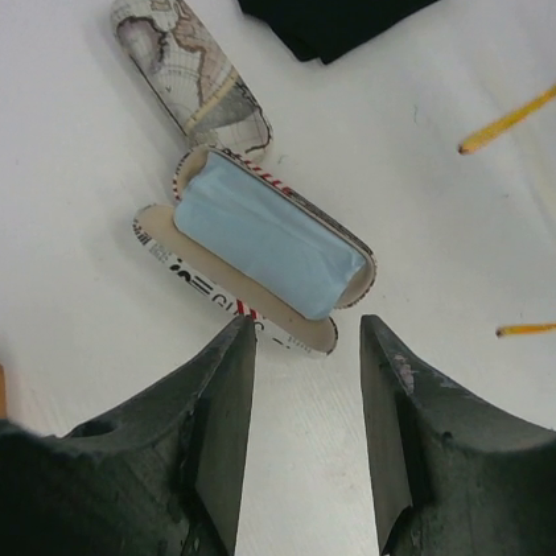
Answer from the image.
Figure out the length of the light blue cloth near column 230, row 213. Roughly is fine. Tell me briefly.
Roughly 5 inches.
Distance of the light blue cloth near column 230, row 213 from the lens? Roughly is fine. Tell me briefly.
Around 14 inches.
